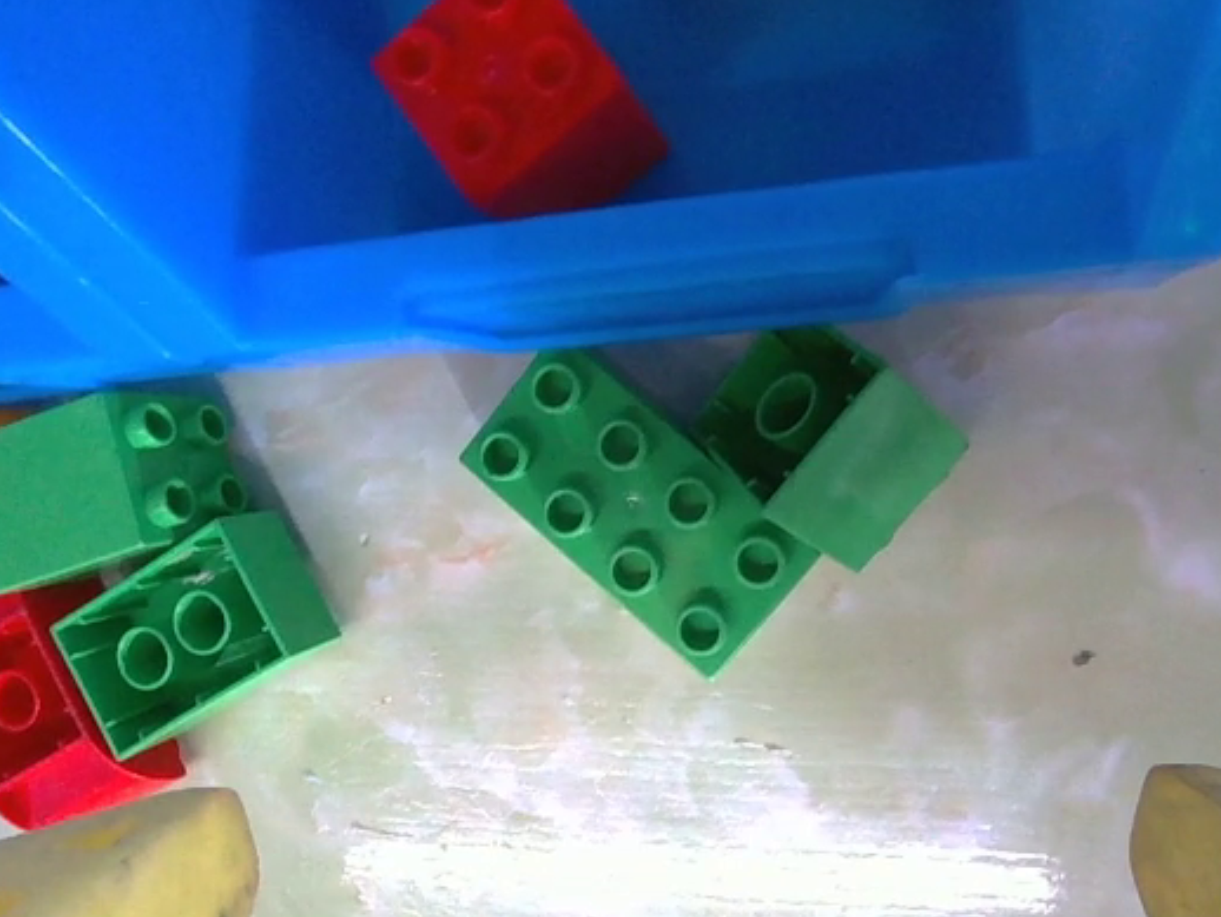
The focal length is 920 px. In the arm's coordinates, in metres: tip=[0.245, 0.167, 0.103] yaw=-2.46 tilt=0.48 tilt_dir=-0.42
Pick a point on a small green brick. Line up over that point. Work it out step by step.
Small green brick: pixel (229, 604)
Where the gripper would land: (793, 639)
Offset right in the picture ~ -0.110 m
Offset up in the picture ~ 0.009 m
Picture right, in the arm's axes = (cos(yaw), sin(yaw)) = (cos(-2.46), sin(-2.46)) = (-0.777, -0.630)
Picture up, in the arm's axes = (-sin(yaw), cos(yaw)) = (0.630, -0.777)
Move = offset right * picture right + offset up * picture up = -0.110 * (-0.777, -0.630) + 0.009 * (0.630, -0.777) = (0.091, 0.062) m
Target = tip + move = (0.245, 0.167) + (0.091, 0.062) = (0.336, 0.229) m
Length of the move = sqrt(0.091**2 + 0.062**2) = 0.110 m
Already lined up (within 0.02 m)? 0.110 >= 0.02, so no
